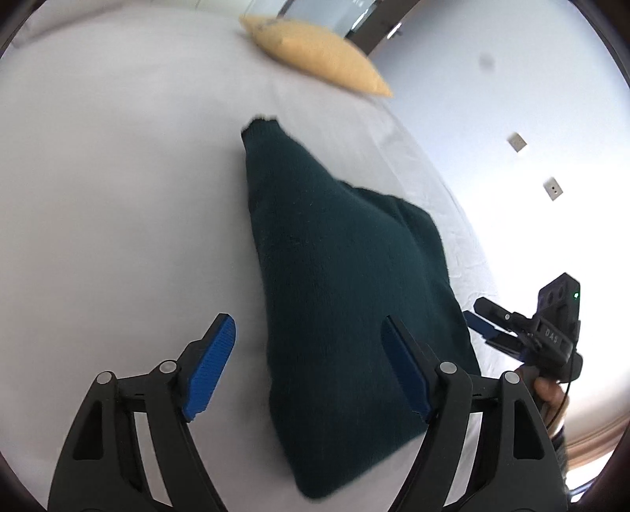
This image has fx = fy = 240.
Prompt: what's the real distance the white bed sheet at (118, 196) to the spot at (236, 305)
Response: 0.122m

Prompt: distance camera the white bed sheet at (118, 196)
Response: 0.136m

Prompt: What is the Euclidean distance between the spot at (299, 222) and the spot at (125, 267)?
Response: 0.116m

